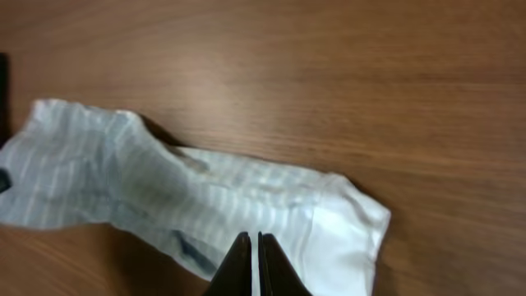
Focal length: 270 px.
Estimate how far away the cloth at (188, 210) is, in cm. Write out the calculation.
Actual span ~ 9.4 cm
Edge pixels: (175, 260), (205, 151)
Span in the image = sqrt((205 - 175)**2 + (260 - 151)**2) = 113 px
Depth = focal length * actual span / span in the image = 270 * 9.4 / 113 = 22.5 cm
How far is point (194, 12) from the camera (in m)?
0.227
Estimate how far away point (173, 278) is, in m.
0.222
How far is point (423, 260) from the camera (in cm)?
14.5
